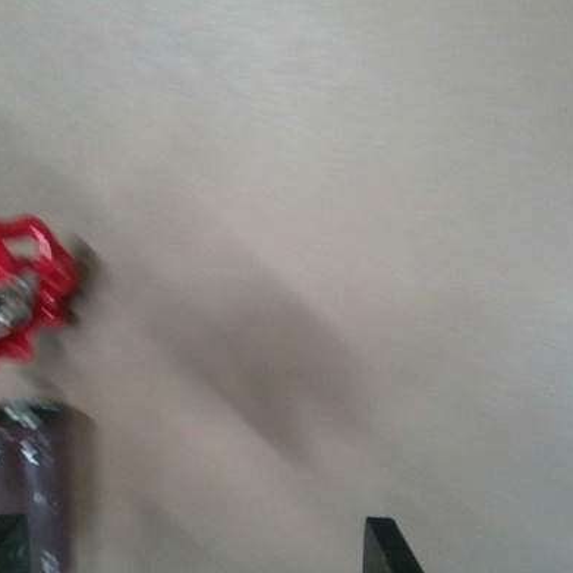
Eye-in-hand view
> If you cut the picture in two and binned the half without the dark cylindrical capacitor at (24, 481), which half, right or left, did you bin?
right
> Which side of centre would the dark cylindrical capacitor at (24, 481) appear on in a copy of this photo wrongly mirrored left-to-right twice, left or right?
left
